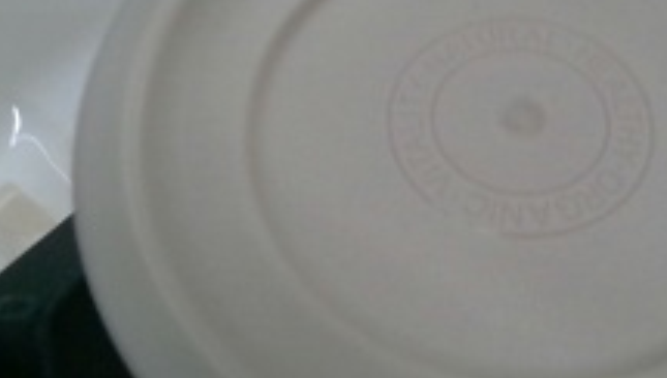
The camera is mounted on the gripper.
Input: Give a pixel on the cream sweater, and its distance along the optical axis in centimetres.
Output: This photo doesn't show any cream sweater.
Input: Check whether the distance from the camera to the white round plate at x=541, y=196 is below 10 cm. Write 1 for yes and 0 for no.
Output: 1
